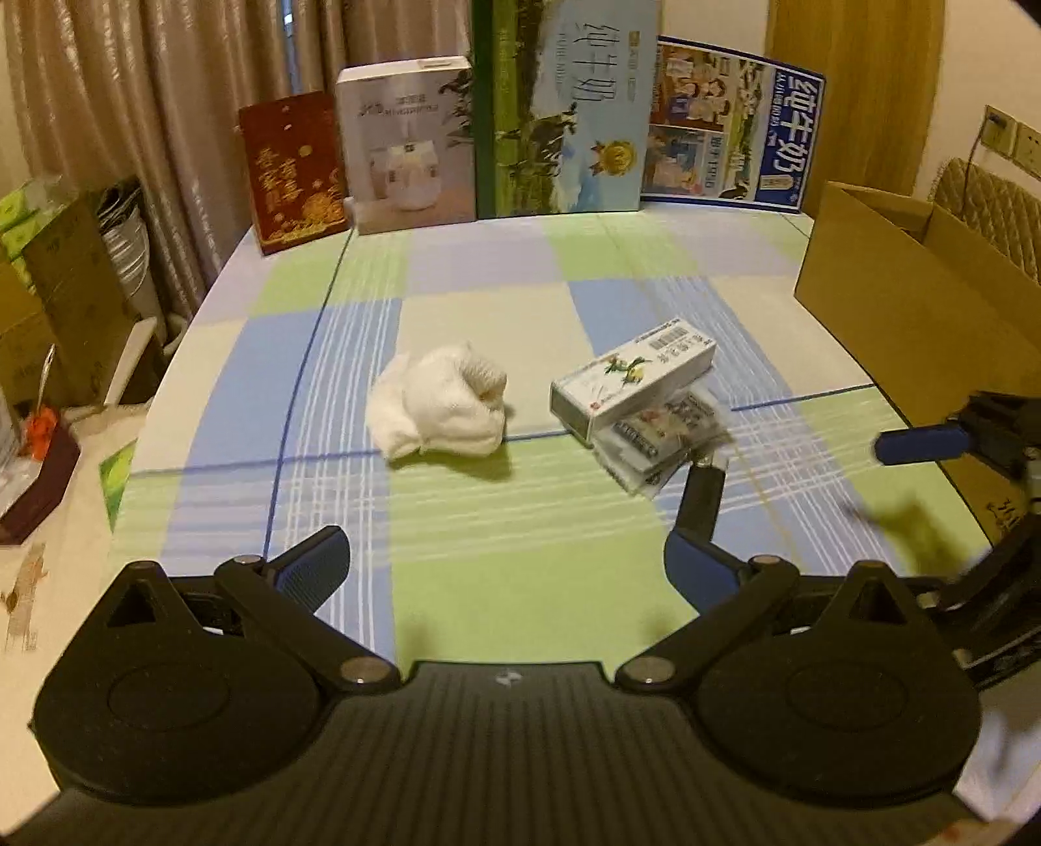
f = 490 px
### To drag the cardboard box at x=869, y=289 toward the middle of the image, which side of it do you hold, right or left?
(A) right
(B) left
B

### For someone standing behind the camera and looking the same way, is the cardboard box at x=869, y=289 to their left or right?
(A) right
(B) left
A

